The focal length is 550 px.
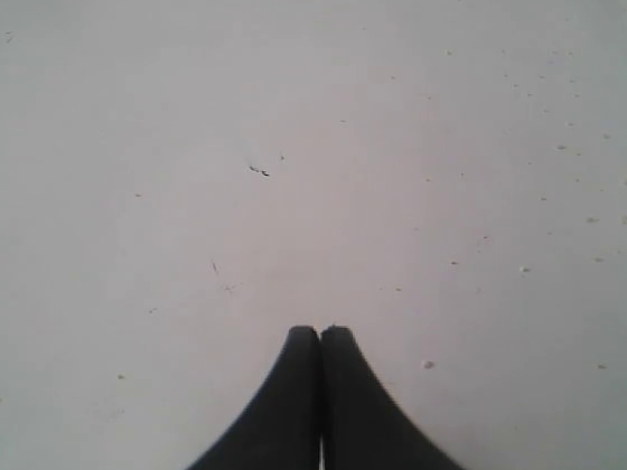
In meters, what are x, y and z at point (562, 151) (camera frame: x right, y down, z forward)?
(0.140, -0.047, 0.311)

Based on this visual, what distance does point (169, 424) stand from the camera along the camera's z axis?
8.77 inches

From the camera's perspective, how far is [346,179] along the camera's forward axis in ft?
1.005

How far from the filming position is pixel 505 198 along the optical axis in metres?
0.290

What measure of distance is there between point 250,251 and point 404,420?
0.656 ft

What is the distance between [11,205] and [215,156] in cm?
11.5

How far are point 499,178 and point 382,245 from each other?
80mm

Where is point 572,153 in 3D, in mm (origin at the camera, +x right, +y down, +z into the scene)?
(145, -45, 309)

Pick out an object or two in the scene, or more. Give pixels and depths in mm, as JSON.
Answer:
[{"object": "tabletop", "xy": [521, 270], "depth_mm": 260}]

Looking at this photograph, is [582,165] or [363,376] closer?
[363,376]

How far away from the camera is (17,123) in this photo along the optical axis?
1.171 feet

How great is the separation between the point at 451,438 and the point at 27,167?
0.907 ft

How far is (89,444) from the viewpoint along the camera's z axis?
220 millimetres

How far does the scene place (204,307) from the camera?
0.842ft

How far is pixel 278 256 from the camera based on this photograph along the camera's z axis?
0.274 m

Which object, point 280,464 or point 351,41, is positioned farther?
point 351,41

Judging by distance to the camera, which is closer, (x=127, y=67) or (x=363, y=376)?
(x=363, y=376)

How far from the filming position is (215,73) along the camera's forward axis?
0.381m
